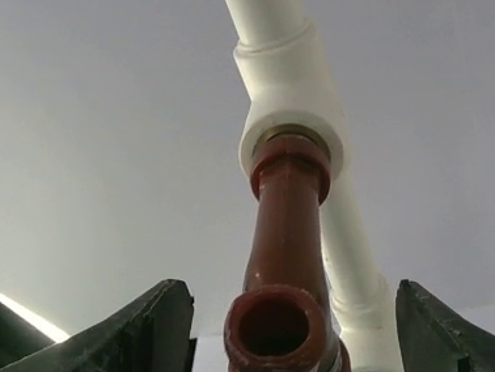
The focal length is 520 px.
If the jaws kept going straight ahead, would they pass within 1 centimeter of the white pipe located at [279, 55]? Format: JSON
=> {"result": false}
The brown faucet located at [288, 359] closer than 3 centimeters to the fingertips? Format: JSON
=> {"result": false}
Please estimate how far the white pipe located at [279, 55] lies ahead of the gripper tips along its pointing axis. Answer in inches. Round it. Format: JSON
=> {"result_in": 3}
